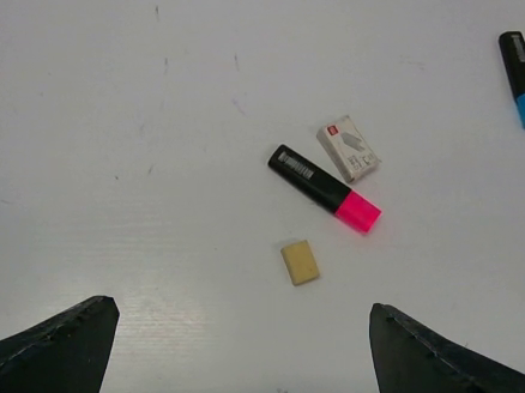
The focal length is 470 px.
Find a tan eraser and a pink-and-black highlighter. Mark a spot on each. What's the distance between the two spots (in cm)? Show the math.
Tan eraser: pixel (300, 261), depth ~ 38.5 cm
Pink-and-black highlighter: pixel (326, 191), depth ~ 39.8 cm
Gap in the image plane ~ 6.4 cm
Depth gap = 39.8 - 38.5 = 1.3 cm
Straight-line distance = sqrt(gap in the image plane**2 + depth gap**2) = sqrt(6.4**2 + 1.3**2) = 6.5 cm
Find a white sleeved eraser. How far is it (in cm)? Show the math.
Location: (349, 149)
Edges: (331, 123), (365, 174)
Apparent size = sqrt((365 - 331)**2 + (174 - 123)**2) = 61 px
Actual size ~ 5.4 cm
Depth = focal length * actual size / apparent size = 470 * 5.4 / 61 = 41.6 cm
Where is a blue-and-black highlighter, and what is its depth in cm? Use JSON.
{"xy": [524, 79], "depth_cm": 45.5}
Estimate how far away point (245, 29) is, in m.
0.44
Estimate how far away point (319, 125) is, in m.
0.43
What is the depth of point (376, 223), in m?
0.41
